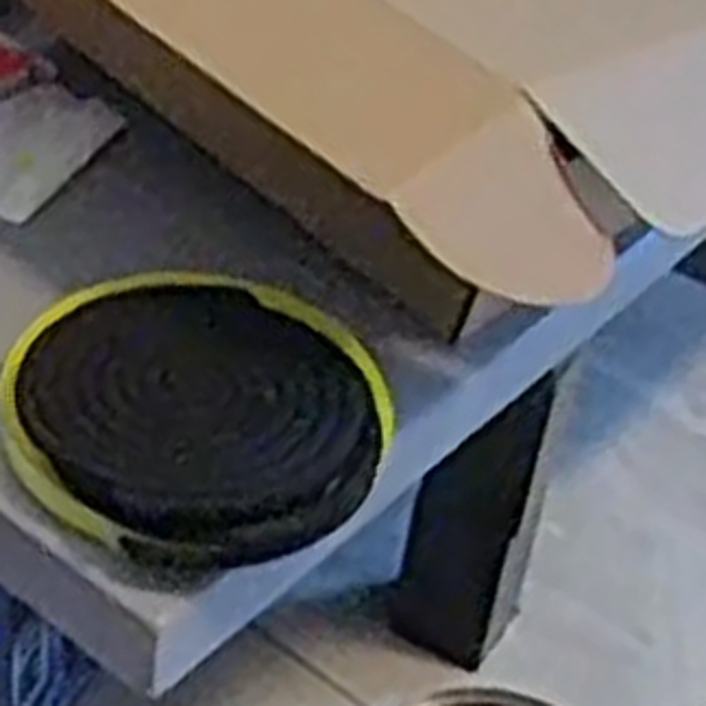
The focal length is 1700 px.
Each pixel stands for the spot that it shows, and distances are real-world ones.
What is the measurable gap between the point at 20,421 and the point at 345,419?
0.369ft

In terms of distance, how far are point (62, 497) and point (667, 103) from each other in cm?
47.3

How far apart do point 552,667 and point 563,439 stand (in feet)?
0.559

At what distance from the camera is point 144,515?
566 millimetres

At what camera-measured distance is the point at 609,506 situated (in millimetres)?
1031

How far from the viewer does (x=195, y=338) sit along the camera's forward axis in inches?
24.17

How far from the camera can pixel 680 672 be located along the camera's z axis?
95.7 centimetres

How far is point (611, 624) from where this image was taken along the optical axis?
0.973 meters

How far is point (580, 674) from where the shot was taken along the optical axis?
949mm

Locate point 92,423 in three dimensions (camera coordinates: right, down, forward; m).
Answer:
(-0.089, 0.024, 0.582)

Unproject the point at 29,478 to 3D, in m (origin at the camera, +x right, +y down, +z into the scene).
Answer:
(-0.110, 0.042, 0.583)

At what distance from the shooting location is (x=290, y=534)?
1.837 ft

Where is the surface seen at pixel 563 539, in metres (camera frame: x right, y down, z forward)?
(0.122, 0.108, 1.006)

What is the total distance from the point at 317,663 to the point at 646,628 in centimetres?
18.8

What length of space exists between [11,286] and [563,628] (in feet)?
1.413

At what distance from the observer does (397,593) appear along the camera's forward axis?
930mm

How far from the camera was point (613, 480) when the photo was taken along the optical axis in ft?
3.429
